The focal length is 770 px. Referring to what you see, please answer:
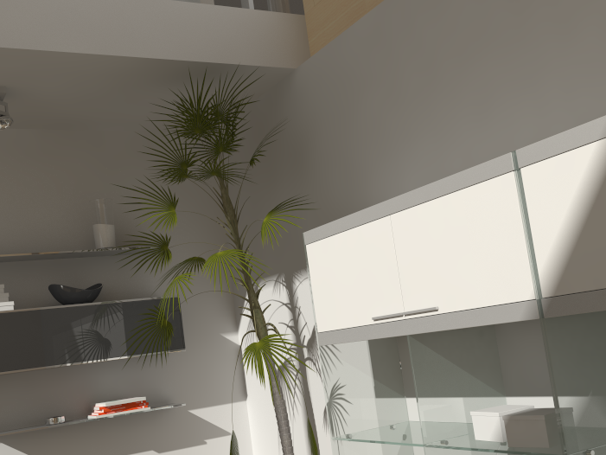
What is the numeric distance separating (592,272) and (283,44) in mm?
2425

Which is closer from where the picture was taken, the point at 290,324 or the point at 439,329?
the point at 439,329

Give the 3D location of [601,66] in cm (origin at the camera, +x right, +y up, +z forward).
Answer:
(92, 50, 239)

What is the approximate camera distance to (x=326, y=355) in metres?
3.14

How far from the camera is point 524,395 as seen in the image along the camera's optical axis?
2.70 metres

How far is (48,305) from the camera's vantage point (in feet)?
13.8

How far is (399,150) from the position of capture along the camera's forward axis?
3.27 meters

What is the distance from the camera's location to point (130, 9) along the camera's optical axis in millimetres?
3587

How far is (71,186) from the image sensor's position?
4.40 m

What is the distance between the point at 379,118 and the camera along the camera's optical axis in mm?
3376

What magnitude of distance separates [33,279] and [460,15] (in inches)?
105

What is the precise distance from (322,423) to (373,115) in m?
1.59

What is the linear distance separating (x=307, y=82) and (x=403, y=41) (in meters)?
0.78

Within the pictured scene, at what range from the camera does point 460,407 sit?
2.66 meters

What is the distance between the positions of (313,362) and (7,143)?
2086mm

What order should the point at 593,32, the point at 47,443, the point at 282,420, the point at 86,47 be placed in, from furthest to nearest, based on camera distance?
1. the point at 47,443
2. the point at 282,420
3. the point at 86,47
4. the point at 593,32

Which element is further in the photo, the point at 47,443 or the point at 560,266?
the point at 47,443

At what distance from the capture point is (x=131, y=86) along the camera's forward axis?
3.92 m

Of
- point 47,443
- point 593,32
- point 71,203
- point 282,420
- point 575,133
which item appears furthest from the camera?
point 71,203

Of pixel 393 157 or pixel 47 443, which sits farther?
pixel 47 443

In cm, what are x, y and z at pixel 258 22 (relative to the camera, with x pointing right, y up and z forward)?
(-22, 104, 392)

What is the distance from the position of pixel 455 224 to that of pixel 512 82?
25.2 inches

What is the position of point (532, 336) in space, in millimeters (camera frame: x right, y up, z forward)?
(798, -381, 2662)
